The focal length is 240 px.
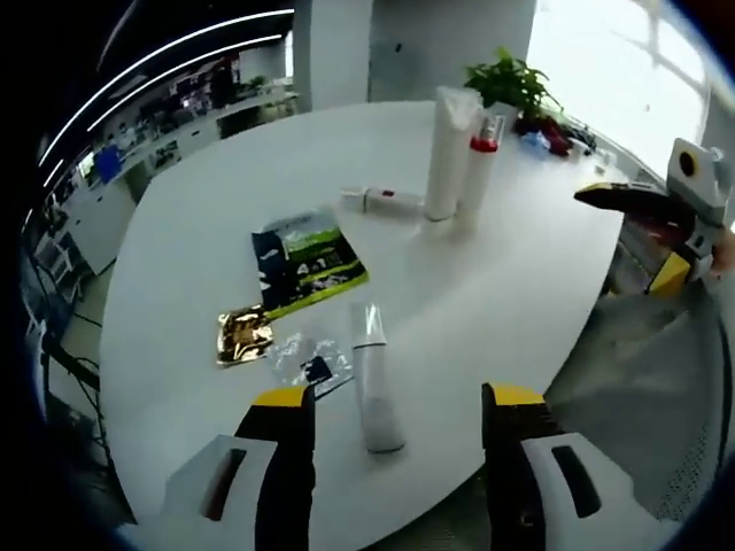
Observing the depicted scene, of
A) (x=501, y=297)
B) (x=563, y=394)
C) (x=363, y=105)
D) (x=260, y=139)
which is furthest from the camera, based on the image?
(x=363, y=105)

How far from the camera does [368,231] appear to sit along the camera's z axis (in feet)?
1.012

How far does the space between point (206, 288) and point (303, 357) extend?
0.170m

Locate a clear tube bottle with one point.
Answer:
(373, 383)

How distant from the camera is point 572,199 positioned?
17.55 inches

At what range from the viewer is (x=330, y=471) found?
0.462 feet

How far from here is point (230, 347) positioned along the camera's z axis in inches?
7.80

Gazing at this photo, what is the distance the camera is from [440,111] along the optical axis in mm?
178

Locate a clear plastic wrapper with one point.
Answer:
(307, 361)

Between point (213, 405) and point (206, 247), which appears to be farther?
point (206, 247)

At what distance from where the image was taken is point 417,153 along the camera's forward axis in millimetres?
497

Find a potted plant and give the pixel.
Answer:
(511, 82)

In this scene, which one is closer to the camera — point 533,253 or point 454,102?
point 454,102

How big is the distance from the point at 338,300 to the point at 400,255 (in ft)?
0.300

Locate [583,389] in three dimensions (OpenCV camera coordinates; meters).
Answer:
(0.205, 0.113, 0.178)

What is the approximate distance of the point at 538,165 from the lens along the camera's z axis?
555 millimetres

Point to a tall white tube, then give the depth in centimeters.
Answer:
(448,155), 21.4 centimeters

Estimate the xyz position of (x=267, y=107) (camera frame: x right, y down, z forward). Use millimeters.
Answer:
(-1503, -2128, 2075)

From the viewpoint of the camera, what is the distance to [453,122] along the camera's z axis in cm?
18.7

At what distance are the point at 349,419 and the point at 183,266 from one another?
316mm

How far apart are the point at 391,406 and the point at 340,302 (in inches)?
4.65

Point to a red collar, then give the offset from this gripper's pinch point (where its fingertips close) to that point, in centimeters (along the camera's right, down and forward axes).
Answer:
(484, 145), offset (10.6, -20.4, 10.2)

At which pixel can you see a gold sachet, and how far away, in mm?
(244,334), 208 mm
